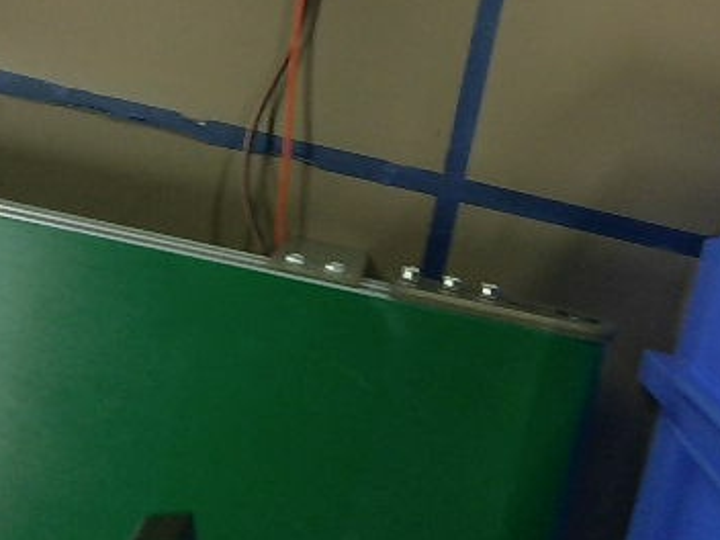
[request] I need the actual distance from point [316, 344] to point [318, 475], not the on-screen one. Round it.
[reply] Approximately 5 cm.
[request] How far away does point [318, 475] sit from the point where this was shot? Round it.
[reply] Depth: 35 cm.
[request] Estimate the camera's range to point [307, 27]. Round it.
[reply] Roughly 39 cm from the viewpoint.
